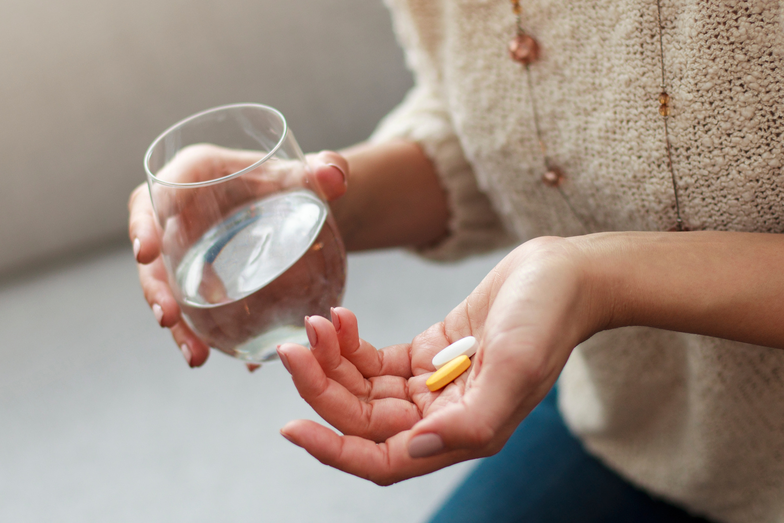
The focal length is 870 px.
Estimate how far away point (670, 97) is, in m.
0.428
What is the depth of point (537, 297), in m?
0.346
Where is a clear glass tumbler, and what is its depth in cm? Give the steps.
Pixel: (243, 231)
Opposite edges: (205, 110), (276, 355)
Span in the image = sqrt((276 - 205)**2 + (355 - 110)**2) = 255 px
Real span ~ 11.3 cm
Depth = focal length * real span / span in the image = 870 * 11.3 / 255 = 38.6 cm
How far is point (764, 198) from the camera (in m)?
0.414
